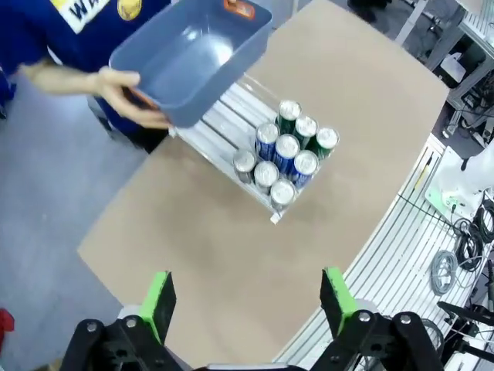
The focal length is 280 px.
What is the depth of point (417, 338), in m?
0.080
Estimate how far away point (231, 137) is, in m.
0.732
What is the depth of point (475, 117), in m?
1.516
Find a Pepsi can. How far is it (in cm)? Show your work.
Location: (268, 131)
Edges: (256, 139), (275, 142)
Size in pixels = sqrt((275 - 256)^2 + (142 - 139)^2) = 19 px
Actual size: about 4.2 cm
Distance from the camera = focal length * actual size / size in pixels = 280 * 4.2 / 19 = 61.9 cm
